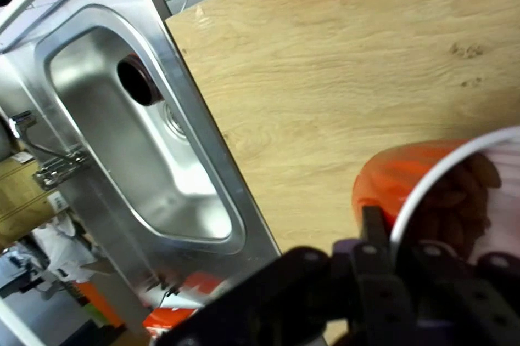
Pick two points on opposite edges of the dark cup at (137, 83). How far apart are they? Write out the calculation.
True size: about 9.4 cm
Endpoints: (123, 59), (151, 105)
Apparent size = sqrt((151 - 123)^2 + (105 - 59)^2) = 54 px
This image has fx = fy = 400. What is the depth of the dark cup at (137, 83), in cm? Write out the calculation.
Depth = focal length * true size / apparent size = 400 * 9.4 / 54 = 69.6 cm
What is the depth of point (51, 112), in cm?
85.6
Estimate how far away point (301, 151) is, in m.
0.49
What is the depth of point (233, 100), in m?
0.51
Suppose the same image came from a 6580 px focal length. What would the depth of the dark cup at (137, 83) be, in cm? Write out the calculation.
Depth = focal length * true size / apparent size = 6580 * 9.4 / 54 = 1145.4 cm
